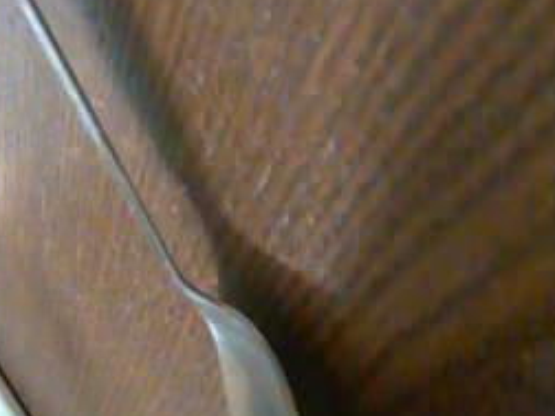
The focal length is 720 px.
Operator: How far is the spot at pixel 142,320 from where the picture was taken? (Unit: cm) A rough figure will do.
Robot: 13
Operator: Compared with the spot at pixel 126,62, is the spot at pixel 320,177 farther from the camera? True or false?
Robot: false
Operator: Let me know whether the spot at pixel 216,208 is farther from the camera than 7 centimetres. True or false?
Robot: true
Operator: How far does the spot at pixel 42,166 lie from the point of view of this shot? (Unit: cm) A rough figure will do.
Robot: 13
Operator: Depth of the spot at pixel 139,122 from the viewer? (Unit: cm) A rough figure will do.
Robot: 10
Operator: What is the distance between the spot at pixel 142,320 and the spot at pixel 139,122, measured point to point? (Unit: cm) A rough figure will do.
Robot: 4
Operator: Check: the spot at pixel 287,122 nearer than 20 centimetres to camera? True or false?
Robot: true
